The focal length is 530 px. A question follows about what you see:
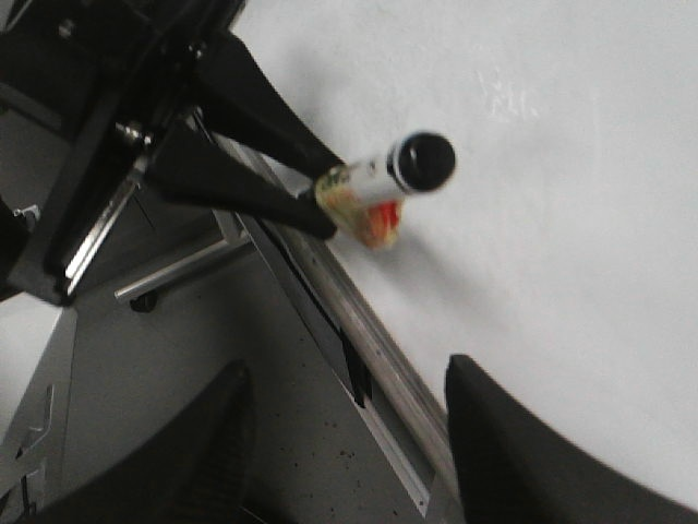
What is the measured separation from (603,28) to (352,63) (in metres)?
0.130

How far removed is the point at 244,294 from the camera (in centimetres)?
136.0

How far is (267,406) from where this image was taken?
121.3 cm

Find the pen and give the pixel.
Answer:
(393, 176)

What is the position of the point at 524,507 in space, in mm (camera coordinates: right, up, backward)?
(23, -34, -72)

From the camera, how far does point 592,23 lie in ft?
0.672

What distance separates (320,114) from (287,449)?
999 millimetres

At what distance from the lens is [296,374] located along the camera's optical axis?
1.229 metres

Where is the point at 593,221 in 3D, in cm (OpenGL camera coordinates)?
(8.9, 1.1, -20.0)

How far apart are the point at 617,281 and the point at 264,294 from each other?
3.942 feet

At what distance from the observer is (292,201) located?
0.208 m

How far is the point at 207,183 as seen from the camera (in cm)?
18.7

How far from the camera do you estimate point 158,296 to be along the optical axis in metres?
1.424

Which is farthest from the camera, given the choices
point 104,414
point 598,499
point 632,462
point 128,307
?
point 128,307

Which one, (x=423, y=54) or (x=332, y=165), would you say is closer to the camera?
(x=332, y=165)

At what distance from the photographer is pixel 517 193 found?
0.221m

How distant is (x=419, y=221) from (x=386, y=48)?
0.302 feet

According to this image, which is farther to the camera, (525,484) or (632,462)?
(632,462)

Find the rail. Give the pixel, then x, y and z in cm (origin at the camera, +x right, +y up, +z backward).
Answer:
(371, 340), at (0.9, -4.5, -26.6)
